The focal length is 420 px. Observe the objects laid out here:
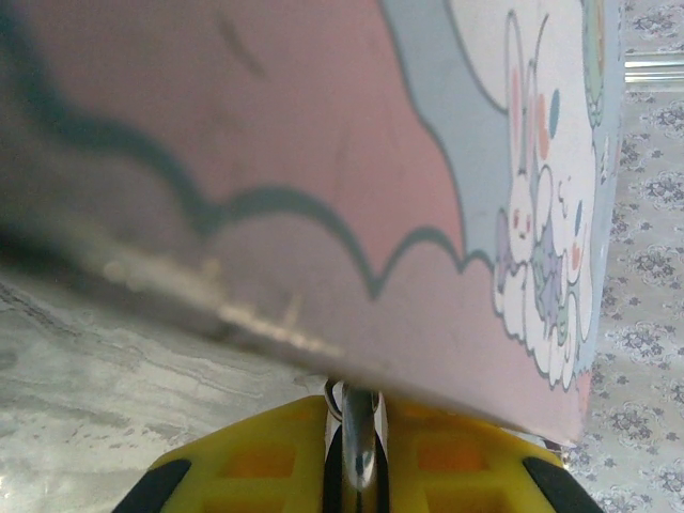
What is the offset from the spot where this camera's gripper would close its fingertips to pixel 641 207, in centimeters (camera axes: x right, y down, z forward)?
(44.7, -11.0, 53.8)

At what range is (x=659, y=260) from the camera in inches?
23.94

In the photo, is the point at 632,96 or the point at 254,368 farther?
the point at 632,96

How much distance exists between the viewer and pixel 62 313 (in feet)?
0.286

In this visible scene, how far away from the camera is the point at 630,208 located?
0.636 meters

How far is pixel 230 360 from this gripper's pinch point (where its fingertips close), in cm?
6.1

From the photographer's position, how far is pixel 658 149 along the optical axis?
0.637 metres

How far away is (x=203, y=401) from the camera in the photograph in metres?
0.130

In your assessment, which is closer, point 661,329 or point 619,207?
point 661,329

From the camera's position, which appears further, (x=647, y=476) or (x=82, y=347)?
(x=647, y=476)

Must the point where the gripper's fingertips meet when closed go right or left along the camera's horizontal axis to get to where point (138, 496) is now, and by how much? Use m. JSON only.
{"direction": "left", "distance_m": 0.029}

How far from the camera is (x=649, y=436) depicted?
569 mm

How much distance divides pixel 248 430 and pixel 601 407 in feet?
2.217

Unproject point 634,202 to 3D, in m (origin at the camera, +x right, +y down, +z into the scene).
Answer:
(0.440, -0.084, 0.636)

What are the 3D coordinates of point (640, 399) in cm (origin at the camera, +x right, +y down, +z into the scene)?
(41.2, 19.9, 58.2)

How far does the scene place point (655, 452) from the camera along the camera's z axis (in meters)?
0.562

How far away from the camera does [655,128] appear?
2.110ft

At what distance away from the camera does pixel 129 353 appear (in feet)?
0.340

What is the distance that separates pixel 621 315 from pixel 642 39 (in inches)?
15.95

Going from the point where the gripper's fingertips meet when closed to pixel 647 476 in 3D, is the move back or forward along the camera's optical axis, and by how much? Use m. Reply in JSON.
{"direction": "forward", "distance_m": 0.467}

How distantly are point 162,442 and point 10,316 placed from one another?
5.8 centimetres

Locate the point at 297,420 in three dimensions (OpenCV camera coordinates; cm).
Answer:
(-0.9, 3.0, 7.6)

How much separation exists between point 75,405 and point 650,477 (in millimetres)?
711

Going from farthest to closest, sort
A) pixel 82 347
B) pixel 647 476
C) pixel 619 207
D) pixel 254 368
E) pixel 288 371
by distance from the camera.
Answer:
pixel 619 207
pixel 647 476
pixel 288 371
pixel 254 368
pixel 82 347

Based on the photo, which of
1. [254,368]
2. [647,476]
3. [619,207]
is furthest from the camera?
[619,207]

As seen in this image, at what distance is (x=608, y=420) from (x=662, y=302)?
185 mm

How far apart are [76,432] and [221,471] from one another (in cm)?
5.5
